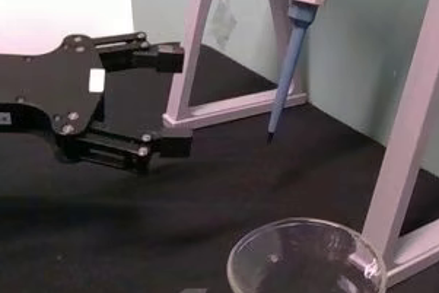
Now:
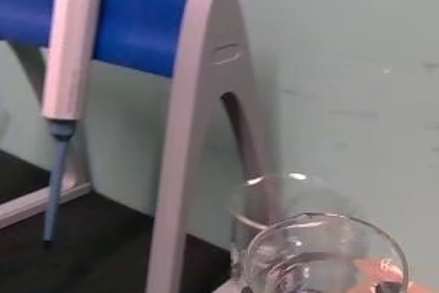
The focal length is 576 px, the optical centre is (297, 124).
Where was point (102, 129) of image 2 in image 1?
[328, 37]
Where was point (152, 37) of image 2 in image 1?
out of view
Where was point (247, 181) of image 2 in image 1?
out of view
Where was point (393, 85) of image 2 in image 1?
out of view
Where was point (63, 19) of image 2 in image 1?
out of view
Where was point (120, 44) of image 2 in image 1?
out of view
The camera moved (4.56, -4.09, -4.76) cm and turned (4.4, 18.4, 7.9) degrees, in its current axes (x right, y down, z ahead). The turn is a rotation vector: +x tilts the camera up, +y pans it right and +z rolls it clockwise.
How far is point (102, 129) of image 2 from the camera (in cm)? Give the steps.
Same point in image 1: (328, 37)
Lens distortion: small
Corrected for the turn = (328, 37) rotated by (-4.4, -18.4, -7.9) degrees = (131, 89)
Disparity in y = 89 - 129 = -40 px
Pixels from centre = 89 - 124 = -35 px
Depth = (focal length · move down - pixels from centre · move ahead) / disparity = (576 · (-4.09) - (-35) · (-4.76)) / (-40) = (-2355.84 - 166.6) / (-40) = -2522.44 / (-40) = 63.1 cm
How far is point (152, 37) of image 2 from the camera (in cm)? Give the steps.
Same point in image 1: out of view, so can't triangulate
Estimated depth ≈ 40.8 cm
